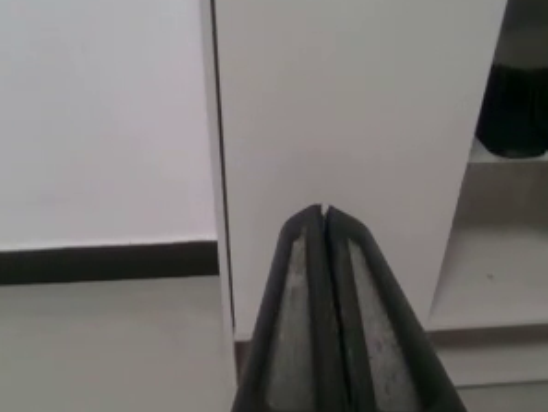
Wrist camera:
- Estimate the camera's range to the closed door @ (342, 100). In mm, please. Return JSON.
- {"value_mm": 570}
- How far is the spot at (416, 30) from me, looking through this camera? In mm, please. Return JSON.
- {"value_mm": 539}
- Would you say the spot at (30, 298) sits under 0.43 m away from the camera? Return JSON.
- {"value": false}
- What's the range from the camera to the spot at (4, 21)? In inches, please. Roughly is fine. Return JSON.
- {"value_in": 31}
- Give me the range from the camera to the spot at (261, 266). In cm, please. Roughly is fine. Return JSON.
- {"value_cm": 68}
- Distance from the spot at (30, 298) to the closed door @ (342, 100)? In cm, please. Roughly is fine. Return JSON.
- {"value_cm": 70}
